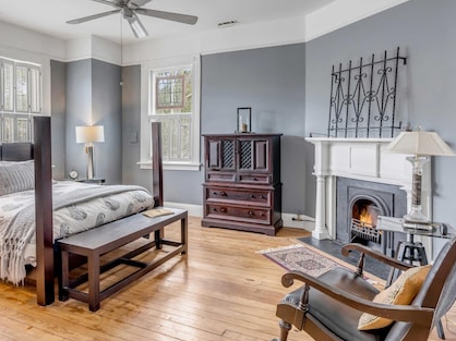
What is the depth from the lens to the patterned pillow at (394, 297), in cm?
157.7
